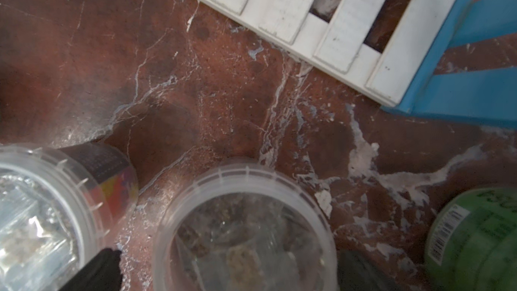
Operator: Operator question: is the green can on the right of the gripper? Yes or no?
Robot: yes
